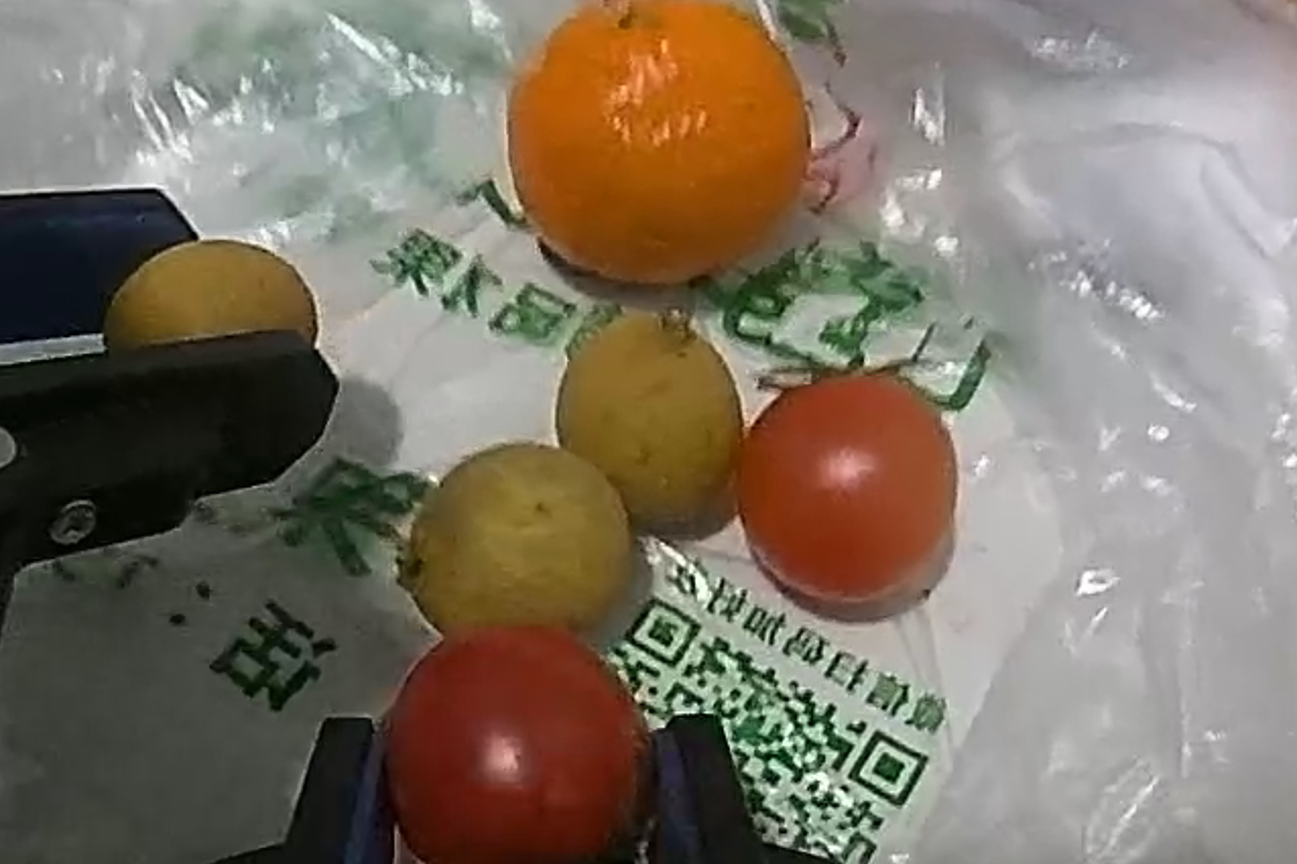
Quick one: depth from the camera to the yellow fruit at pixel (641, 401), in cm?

15.4 cm from the camera.

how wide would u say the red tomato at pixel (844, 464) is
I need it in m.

The red tomato at pixel (844, 464): about 0.027 m.

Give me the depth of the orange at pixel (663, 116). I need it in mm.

Roughly 169 mm.

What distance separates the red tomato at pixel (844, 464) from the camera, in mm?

Looks like 146 mm.

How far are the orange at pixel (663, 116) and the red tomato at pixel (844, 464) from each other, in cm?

About 5.6 cm.

